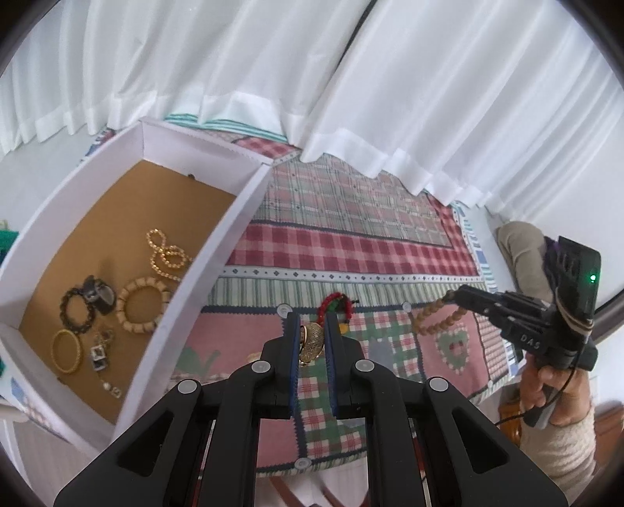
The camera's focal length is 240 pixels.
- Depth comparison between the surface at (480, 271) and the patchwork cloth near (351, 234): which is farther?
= surface at (480, 271)
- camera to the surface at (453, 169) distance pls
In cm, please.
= 62.5
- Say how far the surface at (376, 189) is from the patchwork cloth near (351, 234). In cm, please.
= 19.1
